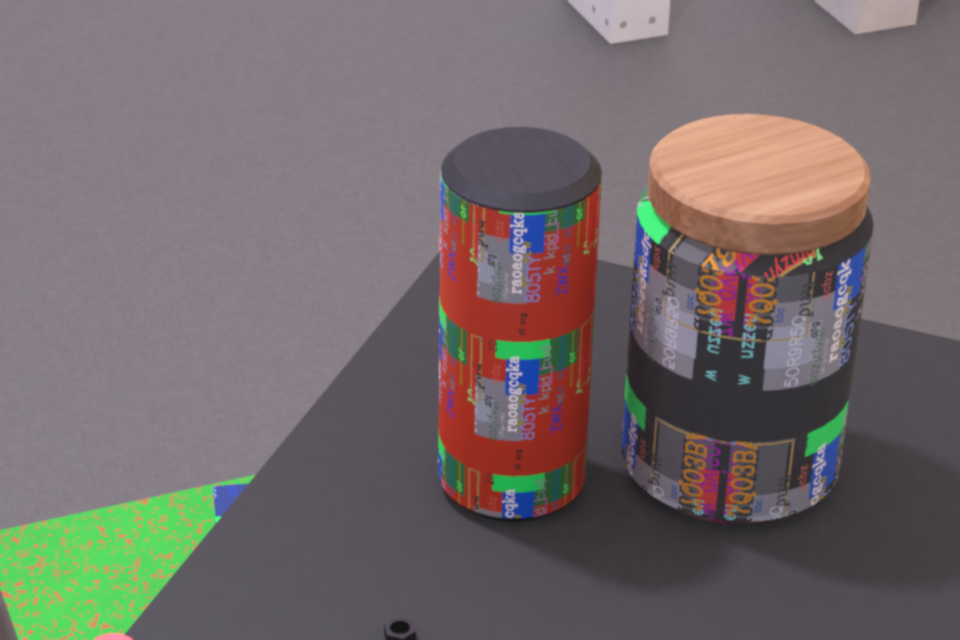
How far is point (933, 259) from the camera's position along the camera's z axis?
2.73m

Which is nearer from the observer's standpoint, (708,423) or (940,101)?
(708,423)

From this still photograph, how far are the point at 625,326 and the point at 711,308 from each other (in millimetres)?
159

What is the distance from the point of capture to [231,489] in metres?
1.24

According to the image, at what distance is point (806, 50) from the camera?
127.41 inches

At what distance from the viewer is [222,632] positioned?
697mm

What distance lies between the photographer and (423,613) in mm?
707

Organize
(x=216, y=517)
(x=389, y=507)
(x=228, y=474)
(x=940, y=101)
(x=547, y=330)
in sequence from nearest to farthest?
(x=547, y=330)
(x=389, y=507)
(x=216, y=517)
(x=228, y=474)
(x=940, y=101)

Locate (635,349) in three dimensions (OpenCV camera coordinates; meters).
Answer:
(0.054, 0.010, 0.737)

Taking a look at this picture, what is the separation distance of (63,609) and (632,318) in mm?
562

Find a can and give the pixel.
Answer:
(516, 320)

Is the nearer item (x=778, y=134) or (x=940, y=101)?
(x=778, y=134)

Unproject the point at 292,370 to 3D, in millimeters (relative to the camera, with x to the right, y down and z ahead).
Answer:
(-221, 60, 2494)

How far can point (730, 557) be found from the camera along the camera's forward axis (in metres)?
0.73

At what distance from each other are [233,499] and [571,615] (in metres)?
0.55

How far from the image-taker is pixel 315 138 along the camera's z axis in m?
2.97

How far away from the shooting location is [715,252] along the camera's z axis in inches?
27.16

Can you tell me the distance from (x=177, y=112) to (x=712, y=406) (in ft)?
7.85
